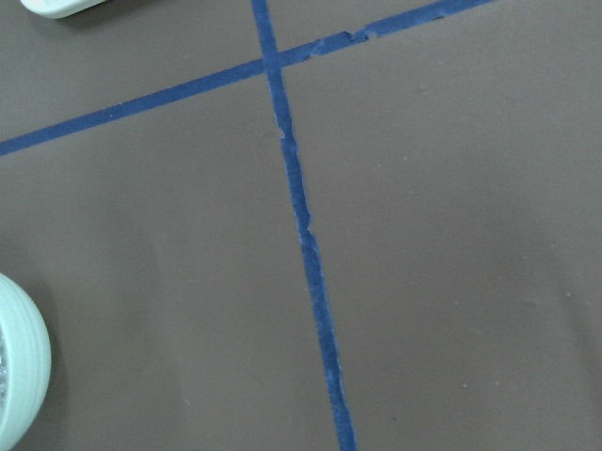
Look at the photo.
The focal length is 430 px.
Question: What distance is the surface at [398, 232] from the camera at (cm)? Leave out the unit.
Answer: 24.0

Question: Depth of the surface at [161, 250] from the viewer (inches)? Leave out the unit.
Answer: 10.8

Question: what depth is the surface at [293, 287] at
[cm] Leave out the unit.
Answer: 25.1

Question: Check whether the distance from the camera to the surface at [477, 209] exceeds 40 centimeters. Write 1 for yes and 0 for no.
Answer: 0

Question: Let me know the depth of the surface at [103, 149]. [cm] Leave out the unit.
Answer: 28.9

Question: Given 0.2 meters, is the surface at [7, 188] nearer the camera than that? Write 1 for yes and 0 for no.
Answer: 0

